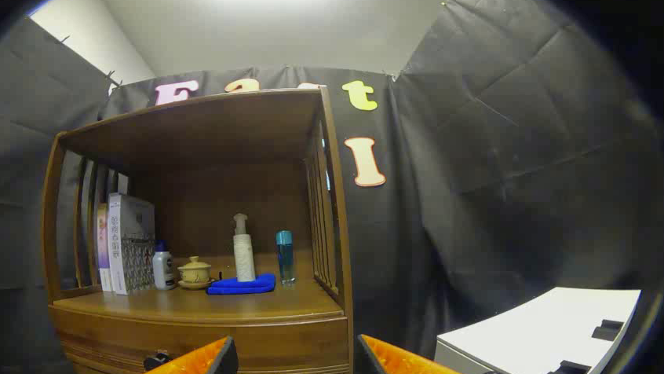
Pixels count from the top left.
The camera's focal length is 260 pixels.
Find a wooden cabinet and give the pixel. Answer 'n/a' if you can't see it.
(271, 353)
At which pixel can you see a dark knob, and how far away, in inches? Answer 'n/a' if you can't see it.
(156, 360), 8 in
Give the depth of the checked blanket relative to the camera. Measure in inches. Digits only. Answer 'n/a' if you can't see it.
n/a
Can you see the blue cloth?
yes
